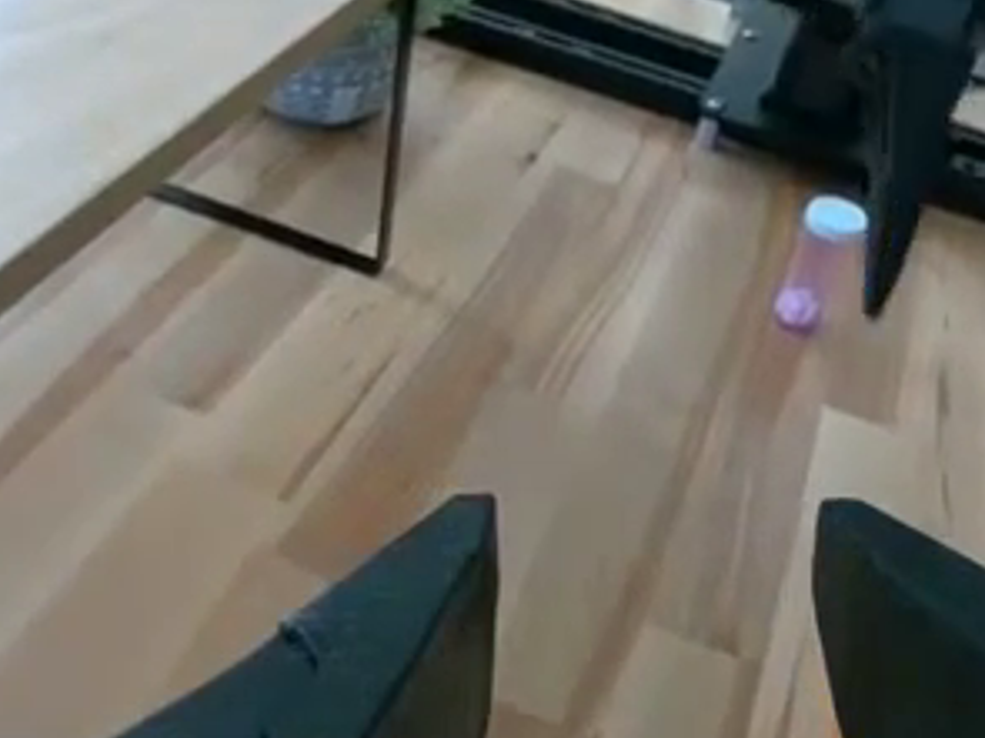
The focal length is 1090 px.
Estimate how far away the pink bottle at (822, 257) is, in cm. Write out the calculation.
Real size: about 6.5 cm
Edges: (798, 332), (842, 199)
Size in the image = sqrt((842 - 798)^2 + (332 - 199)^2) = 140 px
Distance from the camera = focal length * real size / size in the image = 1090 * 6.5 / 140 = 50.6 cm
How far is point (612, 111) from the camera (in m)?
0.63
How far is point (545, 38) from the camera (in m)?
0.65
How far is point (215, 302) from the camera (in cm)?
45.3
